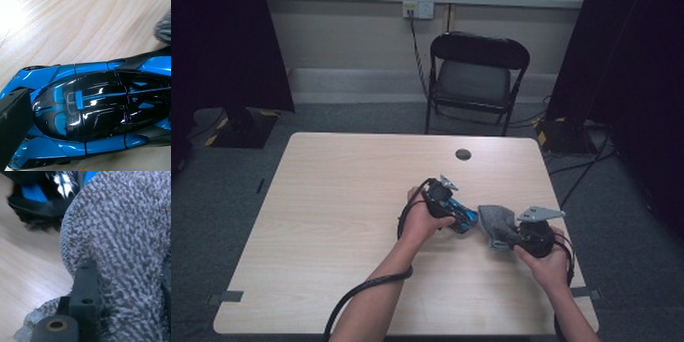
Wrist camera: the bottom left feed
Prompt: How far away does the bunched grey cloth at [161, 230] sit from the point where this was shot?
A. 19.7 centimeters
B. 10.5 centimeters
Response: B. 10.5 centimeters

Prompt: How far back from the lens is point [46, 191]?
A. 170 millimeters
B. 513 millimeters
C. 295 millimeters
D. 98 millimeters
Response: A. 170 millimeters

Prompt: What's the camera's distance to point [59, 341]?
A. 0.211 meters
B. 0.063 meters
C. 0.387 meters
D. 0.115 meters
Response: B. 0.063 meters

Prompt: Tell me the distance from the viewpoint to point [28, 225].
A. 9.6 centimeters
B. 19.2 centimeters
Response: B. 19.2 centimeters

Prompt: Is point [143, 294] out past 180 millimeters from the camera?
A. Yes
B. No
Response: B. No

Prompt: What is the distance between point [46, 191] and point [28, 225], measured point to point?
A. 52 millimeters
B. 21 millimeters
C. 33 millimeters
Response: C. 33 millimeters

